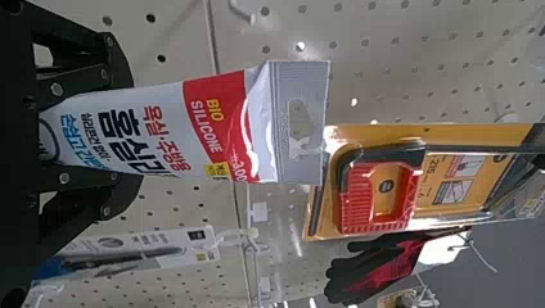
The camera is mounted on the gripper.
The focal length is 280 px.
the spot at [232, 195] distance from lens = 12.9 in.
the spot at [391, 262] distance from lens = 14.7 in.
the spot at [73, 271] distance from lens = 8.5 in.
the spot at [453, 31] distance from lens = 9.7 in.
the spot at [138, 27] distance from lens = 7.7 in.
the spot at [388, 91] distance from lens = 10.8 in.
